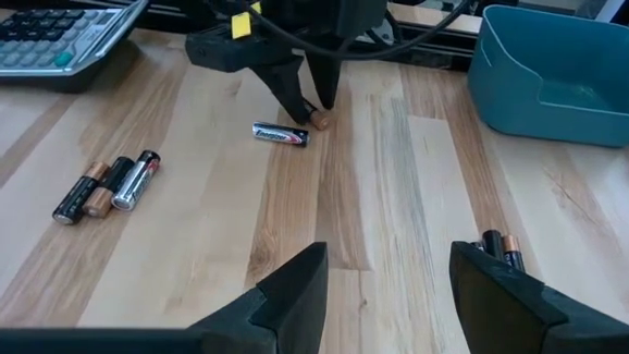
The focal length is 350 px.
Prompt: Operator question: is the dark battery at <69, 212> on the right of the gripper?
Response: No.

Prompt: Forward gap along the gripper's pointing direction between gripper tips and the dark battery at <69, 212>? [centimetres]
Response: Around 11.4 centimetres.

